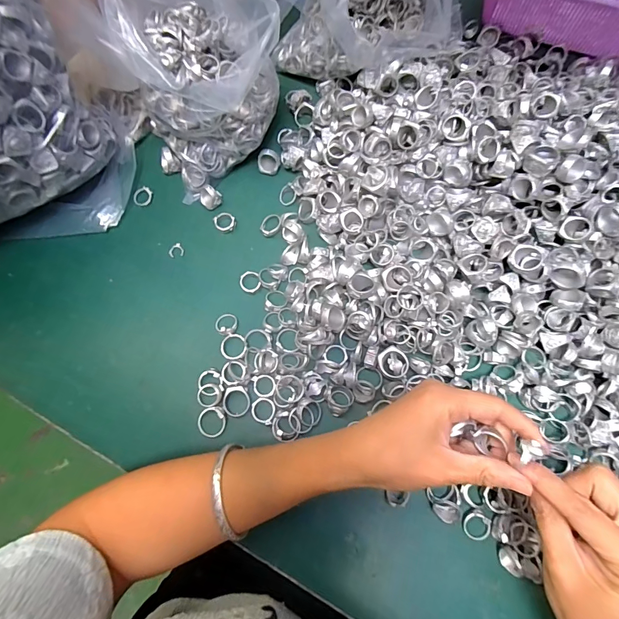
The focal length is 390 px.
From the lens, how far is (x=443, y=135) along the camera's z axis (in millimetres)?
377

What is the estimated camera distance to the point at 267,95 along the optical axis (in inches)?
14.79

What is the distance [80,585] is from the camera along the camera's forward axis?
0.809 ft

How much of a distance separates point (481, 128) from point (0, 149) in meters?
0.436

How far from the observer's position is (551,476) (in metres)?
0.231

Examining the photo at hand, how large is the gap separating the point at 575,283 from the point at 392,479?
0.251 meters

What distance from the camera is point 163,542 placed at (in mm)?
275

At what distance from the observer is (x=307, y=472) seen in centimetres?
26.3

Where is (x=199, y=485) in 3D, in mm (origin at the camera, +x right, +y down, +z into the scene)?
(-79, 124, 281)

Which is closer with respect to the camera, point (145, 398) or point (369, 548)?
point (369, 548)

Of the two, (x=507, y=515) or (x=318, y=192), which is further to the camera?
(x=318, y=192)

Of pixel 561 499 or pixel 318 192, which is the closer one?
pixel 561 499

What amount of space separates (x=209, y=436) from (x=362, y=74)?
0.406m

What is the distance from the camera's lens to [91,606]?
246 millimetres

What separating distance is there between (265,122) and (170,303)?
0.714ft

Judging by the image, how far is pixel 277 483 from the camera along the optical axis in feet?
0.872

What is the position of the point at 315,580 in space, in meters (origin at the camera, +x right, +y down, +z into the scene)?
(0.005, 0.211, 0.315)

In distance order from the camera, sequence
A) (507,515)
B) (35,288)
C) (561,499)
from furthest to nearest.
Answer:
(35,288) > (507,515) > (561,499)

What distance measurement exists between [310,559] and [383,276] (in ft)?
0.801

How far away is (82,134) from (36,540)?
0.338 meters

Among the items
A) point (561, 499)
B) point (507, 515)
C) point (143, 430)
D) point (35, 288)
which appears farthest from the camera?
point (35, 288)

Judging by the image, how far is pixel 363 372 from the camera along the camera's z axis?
36.1 centimetres

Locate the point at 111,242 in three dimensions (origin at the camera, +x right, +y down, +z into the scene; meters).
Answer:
(-0.213, -0.073, 0.408)
